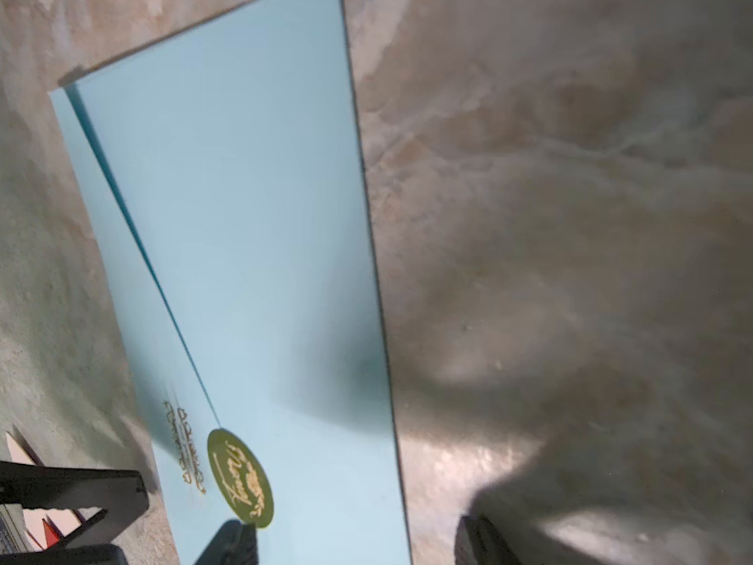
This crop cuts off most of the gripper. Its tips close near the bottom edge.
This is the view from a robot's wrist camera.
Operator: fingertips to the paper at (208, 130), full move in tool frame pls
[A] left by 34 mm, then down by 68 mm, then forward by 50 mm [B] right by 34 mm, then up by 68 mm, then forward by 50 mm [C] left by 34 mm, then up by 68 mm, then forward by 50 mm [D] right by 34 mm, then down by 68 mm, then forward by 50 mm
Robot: [C]
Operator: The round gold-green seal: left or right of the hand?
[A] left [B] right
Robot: [A]
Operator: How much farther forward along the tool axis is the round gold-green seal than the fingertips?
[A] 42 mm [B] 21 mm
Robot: [A]
